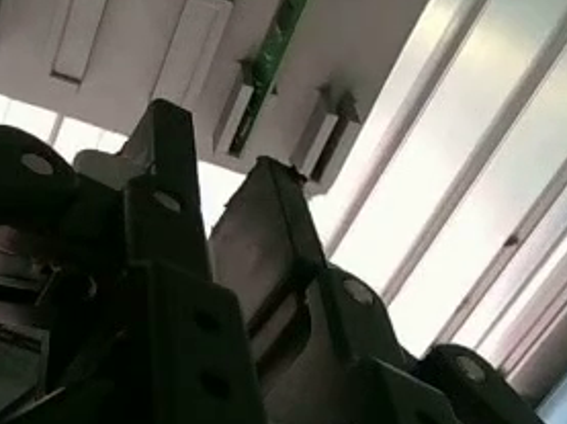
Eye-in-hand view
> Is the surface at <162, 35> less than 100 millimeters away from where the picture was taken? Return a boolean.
false
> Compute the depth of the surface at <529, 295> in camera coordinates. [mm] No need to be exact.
approximately 419 millimeters
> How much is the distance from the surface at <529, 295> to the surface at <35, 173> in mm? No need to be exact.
approximately 349 millimeters
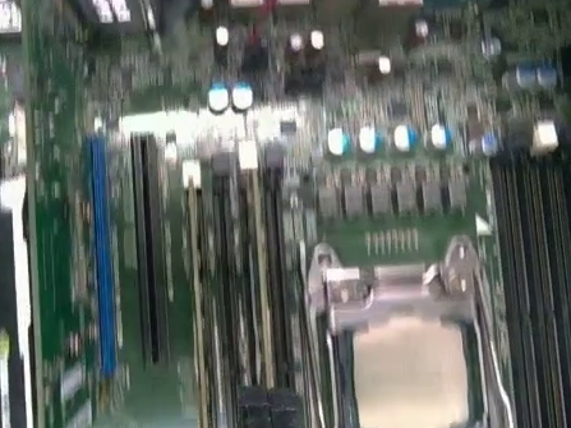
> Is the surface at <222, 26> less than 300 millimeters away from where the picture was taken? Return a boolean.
true
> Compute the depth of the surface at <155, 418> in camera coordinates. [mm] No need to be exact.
approximately 190 millimeters
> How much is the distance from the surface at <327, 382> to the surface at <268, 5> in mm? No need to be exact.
approximately 147 millimeters
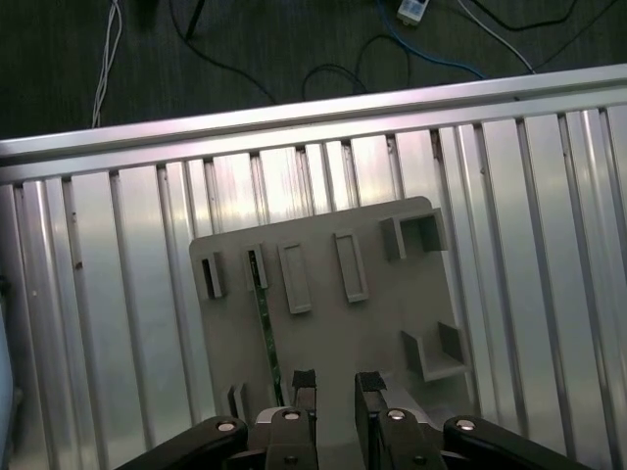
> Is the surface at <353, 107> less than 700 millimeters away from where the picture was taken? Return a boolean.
true
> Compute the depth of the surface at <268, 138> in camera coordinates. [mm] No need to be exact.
approximately 333 millimeters
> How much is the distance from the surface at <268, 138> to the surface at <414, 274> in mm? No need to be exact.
approximately 170 millimeters
